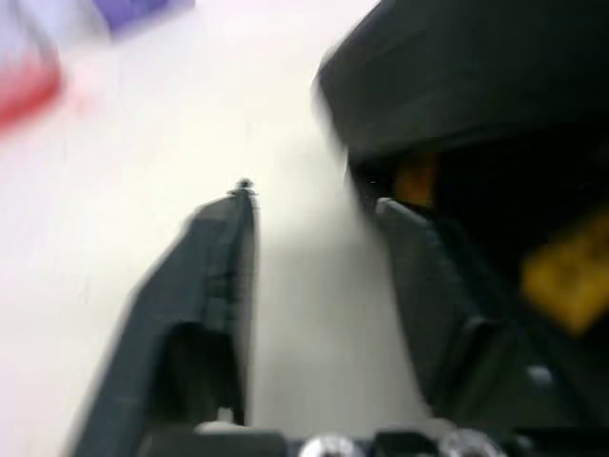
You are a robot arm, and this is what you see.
Input: Are the camera and the surface at column 586, row 48 more than 10 centimetres apart?
Output: nope
Input: What's the distance to the surface at column 182, row 239 from the camera position? Don't use digits.
Output: seven centimetres
Input: Estimate the distance from the camera to the surface at column 574, row 431. Don't use digits.
Output: five centimetres
Input: From the camera, how far is the surface at column 165, row 425? Don't use digits.
Output: six centimetres
